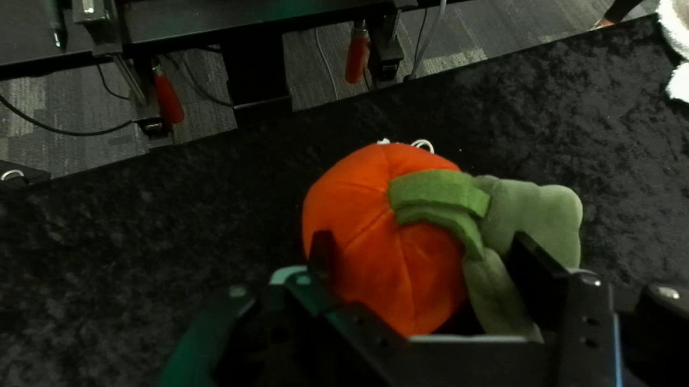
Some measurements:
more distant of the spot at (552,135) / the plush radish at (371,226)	the spot at (552,135)
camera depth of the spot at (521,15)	172.4 centimeters
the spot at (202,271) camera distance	19.4 centimeters
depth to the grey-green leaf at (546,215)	16.1 centimeters
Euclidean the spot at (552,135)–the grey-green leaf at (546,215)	10.6 centimeters
